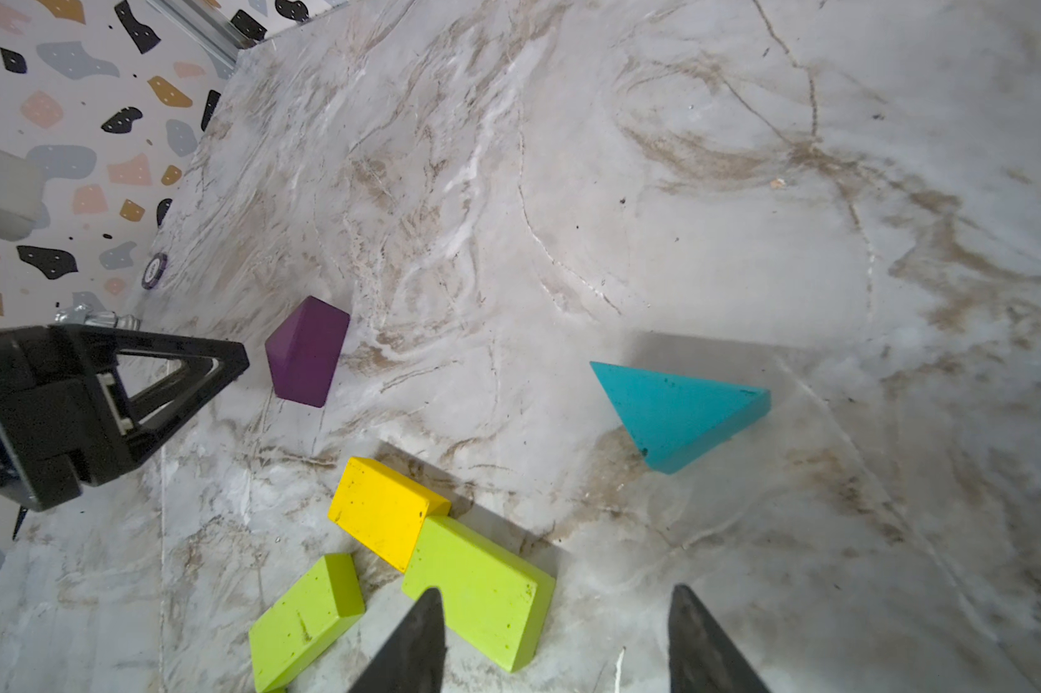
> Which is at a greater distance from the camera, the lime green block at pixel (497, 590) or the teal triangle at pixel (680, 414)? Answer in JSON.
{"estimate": "lime green block"}
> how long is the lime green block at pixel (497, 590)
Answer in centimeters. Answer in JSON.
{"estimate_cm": 6.1}
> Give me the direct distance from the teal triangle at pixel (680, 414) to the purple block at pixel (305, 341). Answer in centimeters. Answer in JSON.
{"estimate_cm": 21.6}
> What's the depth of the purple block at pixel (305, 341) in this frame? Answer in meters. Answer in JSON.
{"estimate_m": 0.241}
